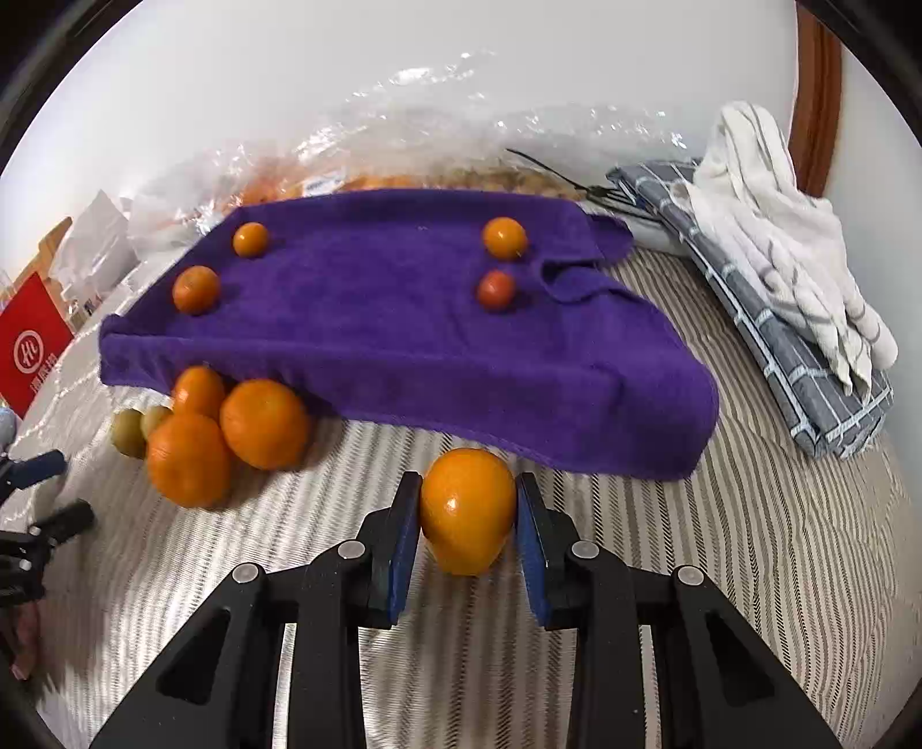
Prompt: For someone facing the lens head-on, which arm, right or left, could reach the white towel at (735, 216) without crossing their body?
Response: Left.

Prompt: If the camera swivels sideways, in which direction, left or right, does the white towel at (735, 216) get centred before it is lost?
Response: Right.

